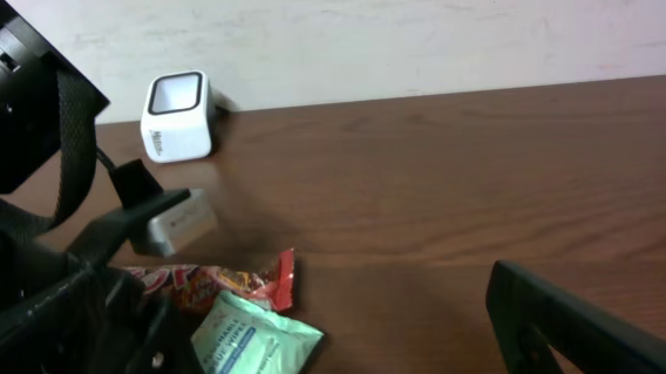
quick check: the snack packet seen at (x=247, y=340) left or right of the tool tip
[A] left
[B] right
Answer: A
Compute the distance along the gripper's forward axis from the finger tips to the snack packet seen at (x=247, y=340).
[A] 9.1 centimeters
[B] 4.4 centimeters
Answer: A
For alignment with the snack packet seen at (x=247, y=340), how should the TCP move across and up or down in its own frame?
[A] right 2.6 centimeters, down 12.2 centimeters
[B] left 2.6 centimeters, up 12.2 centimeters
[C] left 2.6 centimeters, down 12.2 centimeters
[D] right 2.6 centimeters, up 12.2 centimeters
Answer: C
